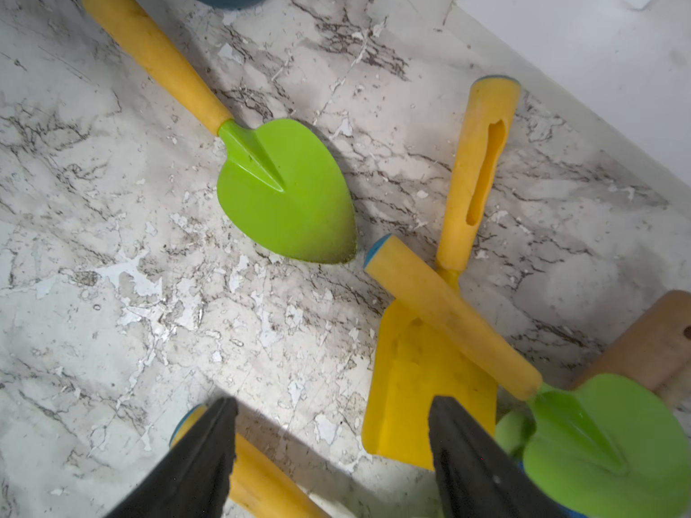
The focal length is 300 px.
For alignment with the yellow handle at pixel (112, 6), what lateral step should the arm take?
Left: 124 millimeters
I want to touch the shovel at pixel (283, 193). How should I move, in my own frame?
Left: 28 millimeters / up: 30 millimeters / forward: 123 millimeters
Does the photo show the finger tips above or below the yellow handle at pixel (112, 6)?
Below
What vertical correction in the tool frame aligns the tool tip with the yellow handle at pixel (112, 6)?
Up: 125 millimeters
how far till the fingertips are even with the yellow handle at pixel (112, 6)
147 millimeters
